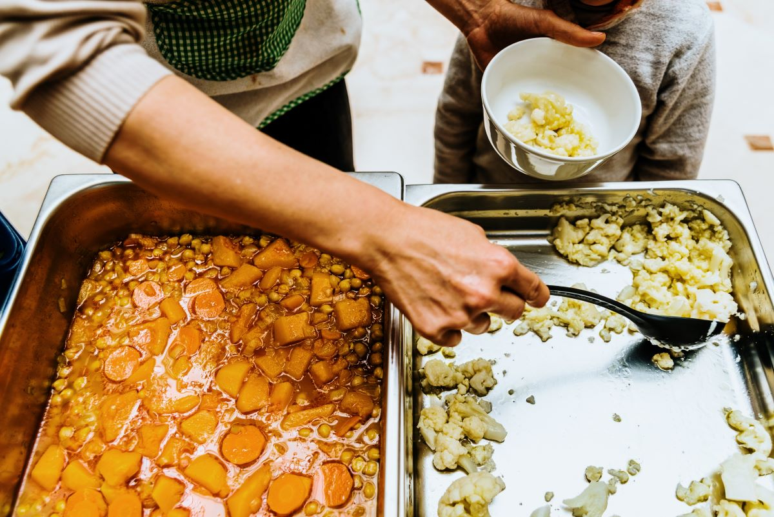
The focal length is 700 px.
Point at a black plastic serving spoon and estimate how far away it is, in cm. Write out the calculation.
Location: (653, 323)
Edge pixels: (548, 287), (709, 340)
Size in pixels = √((709 − 548)² + (340 − 287)²) = 169 px
Physical size ≈ 16.9 cm
Distance from the camera = focal length × physical size ÷ size in pixels = 700 × 16.9 ÷ 169 = 70.0 cm
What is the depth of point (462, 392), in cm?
70.2
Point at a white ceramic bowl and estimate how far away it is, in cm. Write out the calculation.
Location: (576, 86)
Edge pixels: (481, 86), (639, 119)
Size in pixels = √((639 − 481)² + (119 − 86)²) = 161 px
Physical size ≈ 16.3 cm
Distance from the camera = focal length × physical size ÷ size in pixels = 700 × 16.3 ÷ 161 = 70.9 cm
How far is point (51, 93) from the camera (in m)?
0.481
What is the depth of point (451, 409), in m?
0.691
